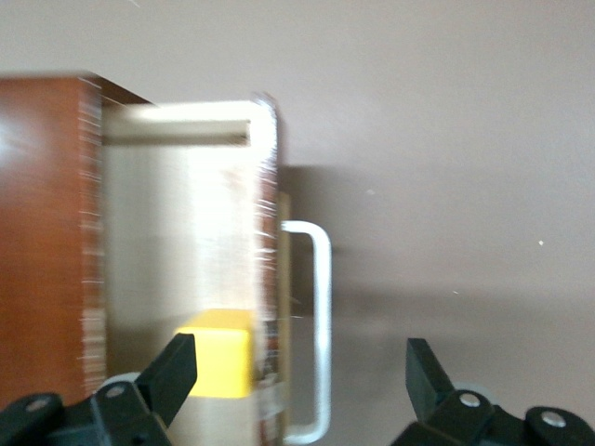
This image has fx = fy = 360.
Depth to the drawer near (176,268), please. Use centimeters.
Answer:
29.2
How far away from the viewer does pixel (508,384) sit? Use centimeters.
Answer:
38.8
For this image, determine the depth of pixel (219,301). Use centimeters.
Answer:
29.3
Next: depth of the small yellow block near (219,352) minus depth of pixel (57,78). Use centimeters.
Answer:
3.9
Tell me if pixel (196,406) is beyond 20 centimetres from the camera. (Y/N)
Answer:
Y.
Answer this for the image: pixel (39,59) closer to the camera than pixel (512,421)? (Y/N)
Answer:
N.
How far away from the viewer does pixel (444,344) sit? Use centimeters.
Answer:
39.4
Give me the direct distance from pixel (57,78) to the drawer near (176,268). Use centimeters.
Answer:
15.3
